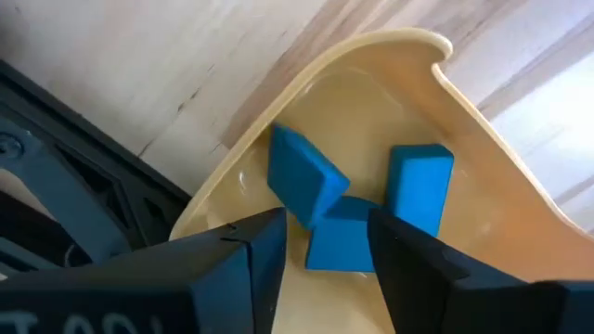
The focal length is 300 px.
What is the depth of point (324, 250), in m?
0.134
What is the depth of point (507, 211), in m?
0.148
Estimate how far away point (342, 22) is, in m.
0.120
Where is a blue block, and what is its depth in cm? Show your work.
Pixel: (421, 162)
Edge pixels: (388, 180), (447, 192)
Apparent size = sqrt((447 - 388)**2 + (192 - 180)**2) = 60 px
True size ~ 2.6 cm
Distance = focal length * true size / apparent size = 300 * 2.6 / 60 = 13.0 cm
